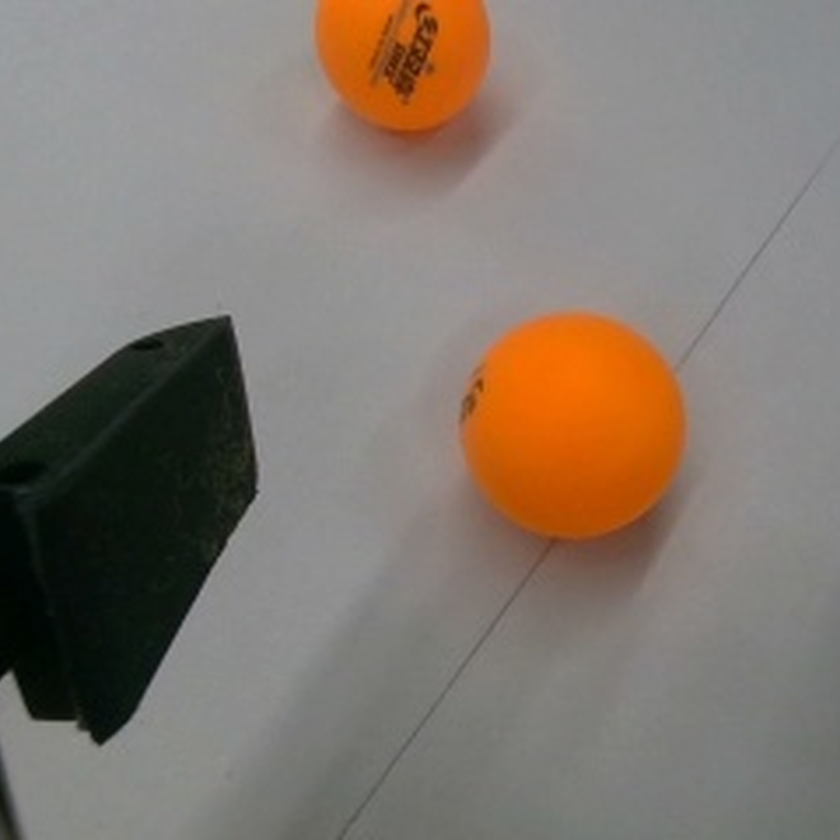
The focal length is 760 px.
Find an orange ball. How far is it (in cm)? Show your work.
Pixel: (575, 400)
Edges: (574, 313), (574, 537)
Size in the image = 537 - 313 = 224 px
Physical size ≈ 3.8 cm
Distance = focal length · physical size / size in the image = 760 · 3.8 / 224 = 12.9 cm
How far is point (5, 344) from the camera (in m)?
0.158
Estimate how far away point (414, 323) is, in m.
0.167
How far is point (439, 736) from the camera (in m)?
0.132
